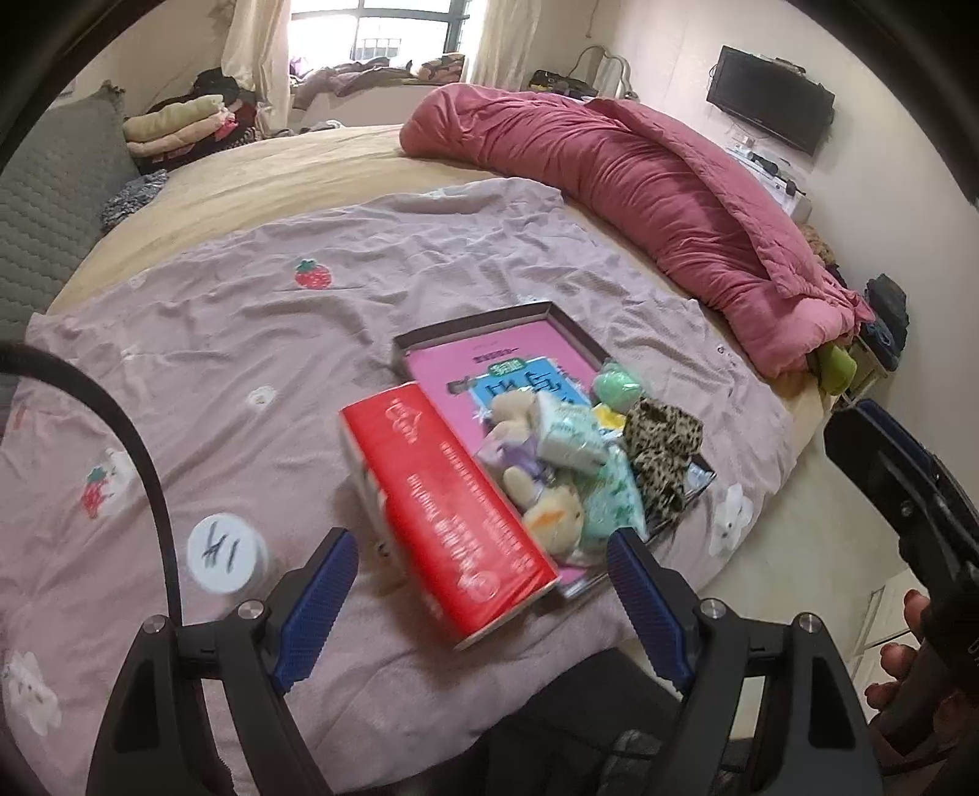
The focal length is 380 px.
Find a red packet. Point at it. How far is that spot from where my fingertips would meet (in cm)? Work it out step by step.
Where the fingertips would meet: pixel (484, 525), depth ≈ 13.1 cm
Red packet: pixel (429, 498), depth ≈ 22.8 cm
Forward = object depth - fingertip depth = 22.8 - 13.1 = 9.7 cm
Right of the fingertips ≈ -3.4 cm
Down from the fingertips ≈ 0.9 cm
Distance = √(forward² + right² + down²) = √(9.7² + (-3.4)² + 0.9²) = 10.3 cm
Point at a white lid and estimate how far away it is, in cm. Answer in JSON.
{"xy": [226, 551], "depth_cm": 17.3}
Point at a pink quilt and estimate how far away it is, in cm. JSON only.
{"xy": [637, 167], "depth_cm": 63.5}
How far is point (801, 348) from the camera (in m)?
0.459
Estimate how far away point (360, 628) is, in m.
0.243
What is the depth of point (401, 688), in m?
0.223
